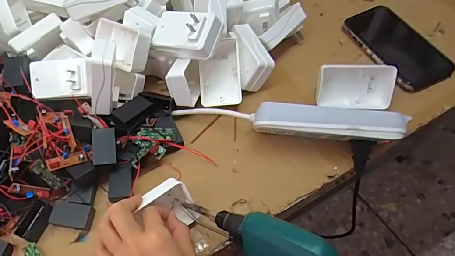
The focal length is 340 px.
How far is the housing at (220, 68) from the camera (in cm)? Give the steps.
Edges: (221, 39), (227, 105)
True size: about 9.4 cm
Size in pixels = sqrt((227 - 221)^2 + (105 - 39)^2) = 66 px
Distance from the camera = focal length * true size / size in pixels = 340 * 9.4 / 66 = 48.4 cm
